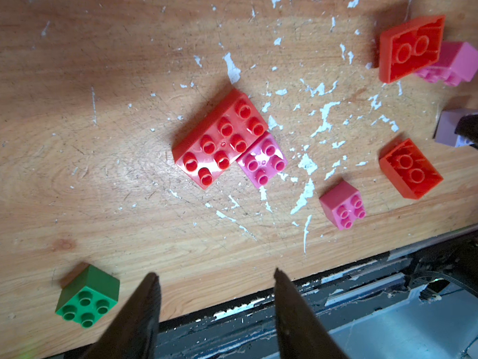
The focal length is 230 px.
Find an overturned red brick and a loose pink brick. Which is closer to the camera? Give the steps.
Overturned red brick: at (411, 48), depth ≈ 16.7 cm
Loose pink brick: at (343, 204), depth ≈ 21.6 cm
Compare the depths: 16.7 < 21.6
Closer to the camera: overturned red brick
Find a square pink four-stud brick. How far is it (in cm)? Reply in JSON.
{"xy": [263, 160], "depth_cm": 17.2}
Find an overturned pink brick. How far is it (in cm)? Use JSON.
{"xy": [453, 64], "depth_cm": 17.4}
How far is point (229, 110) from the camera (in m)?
0.150
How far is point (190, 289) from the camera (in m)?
0.230
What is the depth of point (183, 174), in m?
0.179
